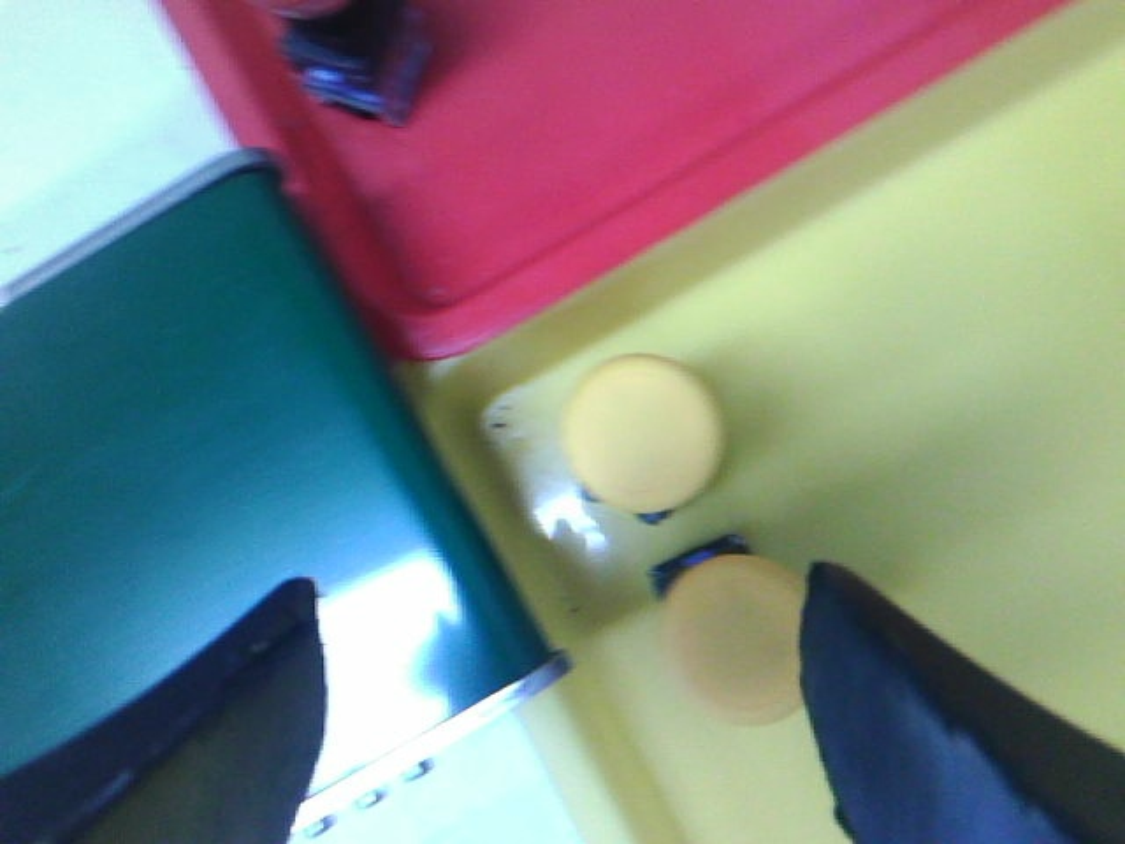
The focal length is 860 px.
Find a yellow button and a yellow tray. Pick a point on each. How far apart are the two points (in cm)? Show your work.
Yellow button: pixel (642, 426), depth ~ 20.6 cm
Yellow tray: pixel (900, 315), depth ~ 28.0 cm
Gap across the image ~ 9.6 cm
Depth gap = 28.0 - 20.6 = 7.4 cm
Straight-line distance = sqrt(gap across the image**2 + depth gap**2) = sqrt(9.6**2 + 7.4**2) = 12.1 cm
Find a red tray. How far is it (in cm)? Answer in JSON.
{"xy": [575, 130], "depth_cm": 29.5}
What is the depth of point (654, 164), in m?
0.291
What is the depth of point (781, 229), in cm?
28.4
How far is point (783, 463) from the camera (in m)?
0.278
